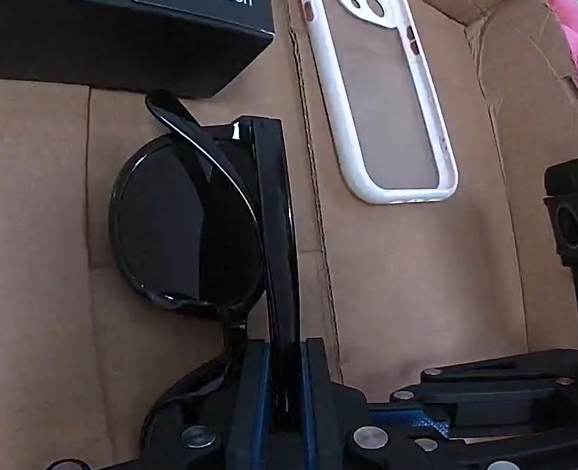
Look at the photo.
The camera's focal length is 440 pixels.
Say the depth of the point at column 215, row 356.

From the lens, the point at column 215, row 356 is about 13.2cm away.

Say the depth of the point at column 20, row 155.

From the lens, the point at column 20, row 155 is about 10.9cm away.

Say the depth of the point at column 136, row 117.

From the lens, the point at column 136, row 117 is about 13.2cm away.

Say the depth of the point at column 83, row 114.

From the lens, the point at column 83, row 114 is about 12.2cm away.

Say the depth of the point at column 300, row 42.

From the lens, the point at column 300, row 42 is about 18.0cm away.

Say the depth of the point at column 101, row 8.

From the lens, the point at column 101, row 8 is about 8.7cm away.

